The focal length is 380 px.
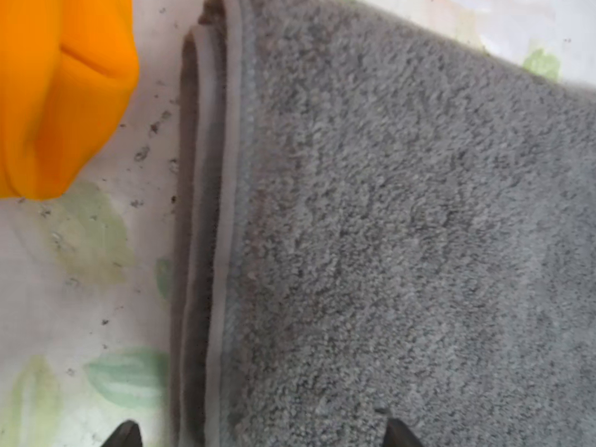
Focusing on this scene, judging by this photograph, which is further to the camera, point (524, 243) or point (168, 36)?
point (524, 243)

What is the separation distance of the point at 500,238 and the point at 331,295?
83 millimetres

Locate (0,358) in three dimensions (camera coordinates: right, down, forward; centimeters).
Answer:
(-8.9, 3.8, 10.4)

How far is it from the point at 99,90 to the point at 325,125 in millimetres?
66

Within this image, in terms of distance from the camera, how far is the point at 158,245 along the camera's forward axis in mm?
127

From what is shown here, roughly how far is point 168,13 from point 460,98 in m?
0.109

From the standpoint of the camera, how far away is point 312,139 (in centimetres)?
11.9

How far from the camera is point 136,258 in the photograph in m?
0.123

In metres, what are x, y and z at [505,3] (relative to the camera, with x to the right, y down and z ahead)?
(0.111, -0.111, 0.219)

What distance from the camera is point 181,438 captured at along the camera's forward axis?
121 mm

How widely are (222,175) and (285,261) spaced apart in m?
0.032

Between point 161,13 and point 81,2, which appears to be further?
point 161,13

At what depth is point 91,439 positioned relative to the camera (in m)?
0.119

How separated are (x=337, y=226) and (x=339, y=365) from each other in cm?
4.6

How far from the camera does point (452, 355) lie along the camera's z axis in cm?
15.8

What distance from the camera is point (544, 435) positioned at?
19.8 centimetres

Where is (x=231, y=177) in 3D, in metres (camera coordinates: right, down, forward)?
(-0.020, -0.012, 0.107)

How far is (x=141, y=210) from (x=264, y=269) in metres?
0.047

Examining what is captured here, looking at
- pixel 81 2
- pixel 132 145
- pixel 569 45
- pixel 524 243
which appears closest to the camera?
pixel 81 2

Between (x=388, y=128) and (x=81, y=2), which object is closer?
(x=81, y=2)

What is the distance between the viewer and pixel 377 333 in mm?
139

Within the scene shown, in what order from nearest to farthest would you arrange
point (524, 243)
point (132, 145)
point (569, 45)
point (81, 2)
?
point (81, 2)
point (132, 145)
point (524, 243)
point (569, 45)

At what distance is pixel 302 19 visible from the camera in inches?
4.54
